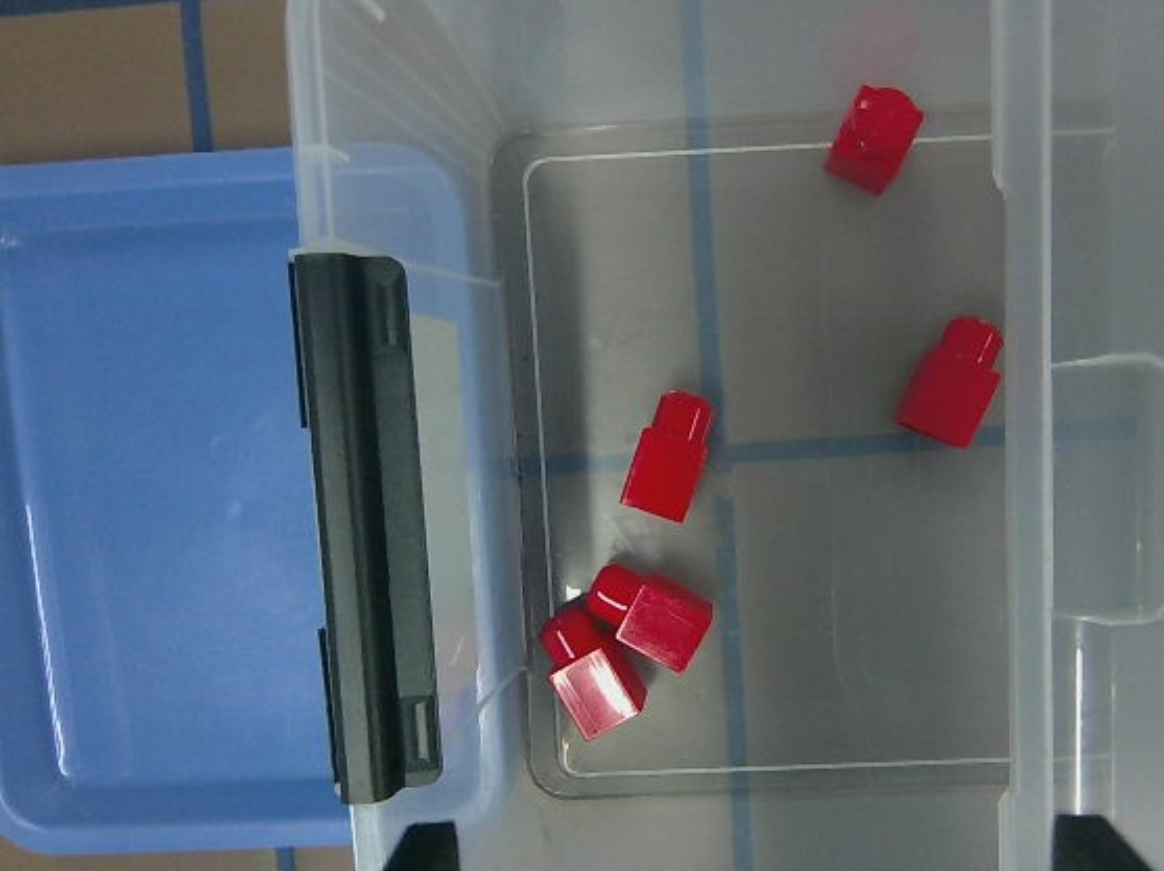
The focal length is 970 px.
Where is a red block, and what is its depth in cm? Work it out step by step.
Pixel: (661, 621)
Opposite edges: (593, 582), (701, 642)
Apparent span = sqrt((701 - 593)^2 + (642 - 582)^2) = 124 px
Actual span ≈ 5.7 cm
Distance = focal length * actual span / apparent span = 970 * 5.7 / 124 = 44.6 cm
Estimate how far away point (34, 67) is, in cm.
46.2
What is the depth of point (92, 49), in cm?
46.0
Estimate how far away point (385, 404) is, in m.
0.311
